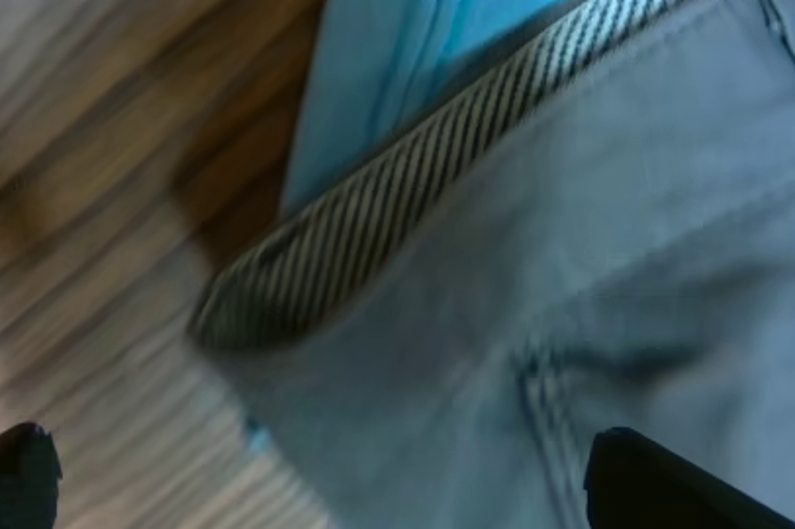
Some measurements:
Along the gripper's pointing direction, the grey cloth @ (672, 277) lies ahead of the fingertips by 3.4 centimetres.
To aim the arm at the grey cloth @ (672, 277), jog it 6.6 centimetres to the right and 1.3 centimetres up.
